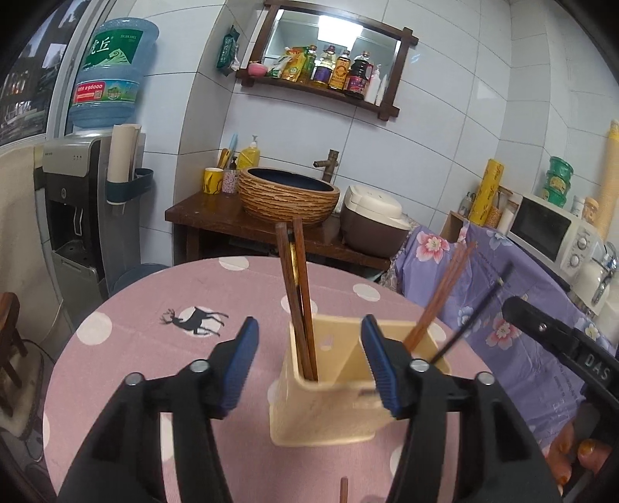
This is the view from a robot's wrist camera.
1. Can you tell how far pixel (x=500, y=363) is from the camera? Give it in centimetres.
56.0
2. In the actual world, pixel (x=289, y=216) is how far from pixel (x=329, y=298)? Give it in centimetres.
35.2
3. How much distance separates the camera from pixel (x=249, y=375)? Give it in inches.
11.2
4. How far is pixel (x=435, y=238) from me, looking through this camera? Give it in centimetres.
77.3
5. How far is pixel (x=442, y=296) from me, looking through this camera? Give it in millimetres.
211
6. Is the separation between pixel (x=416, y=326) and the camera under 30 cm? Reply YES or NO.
YES.
